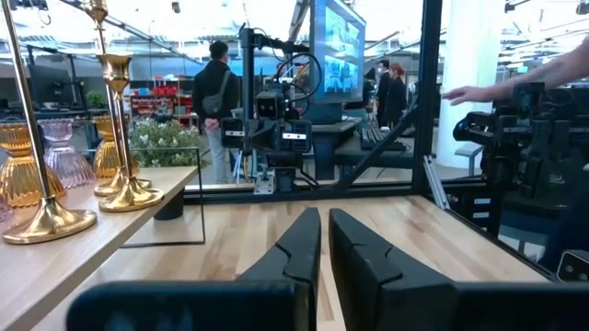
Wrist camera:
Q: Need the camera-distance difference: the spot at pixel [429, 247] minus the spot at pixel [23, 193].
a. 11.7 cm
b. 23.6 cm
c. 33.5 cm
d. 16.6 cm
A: a
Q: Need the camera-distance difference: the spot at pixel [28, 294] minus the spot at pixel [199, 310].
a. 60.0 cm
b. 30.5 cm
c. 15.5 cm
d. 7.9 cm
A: c
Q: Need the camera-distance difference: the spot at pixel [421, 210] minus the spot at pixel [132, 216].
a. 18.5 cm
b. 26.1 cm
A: b
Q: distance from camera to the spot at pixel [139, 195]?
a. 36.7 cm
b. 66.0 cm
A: a
